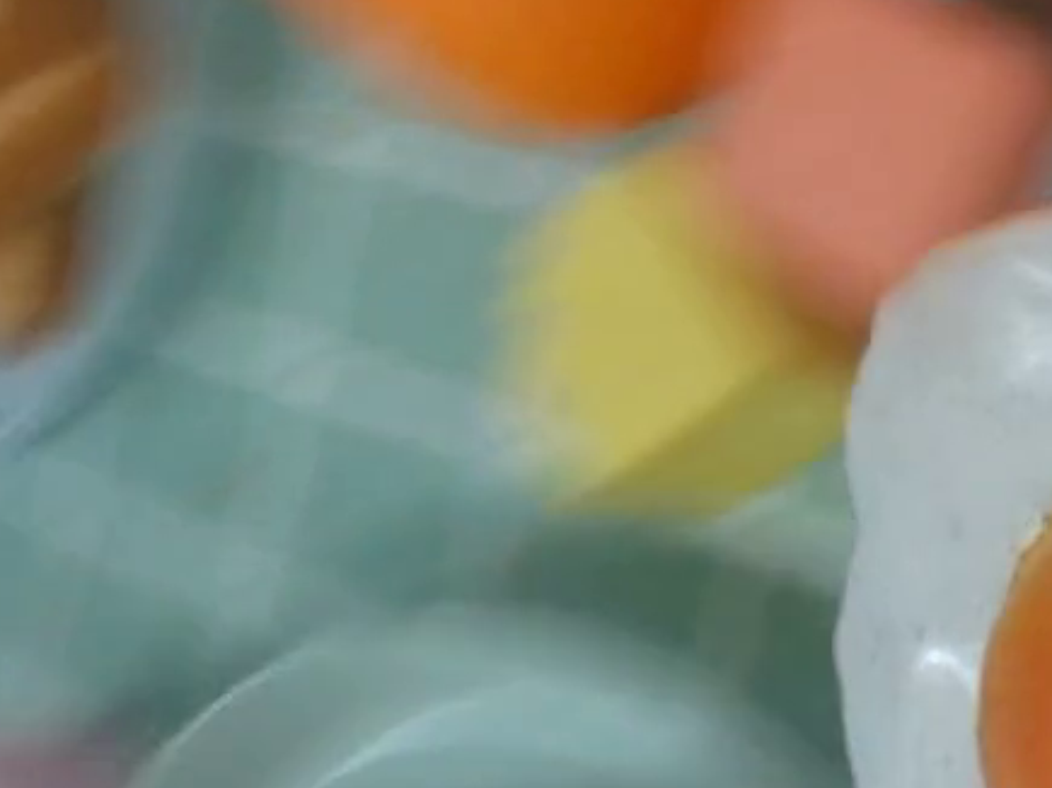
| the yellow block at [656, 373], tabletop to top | 1.6 in |
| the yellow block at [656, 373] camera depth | 10.7 in |
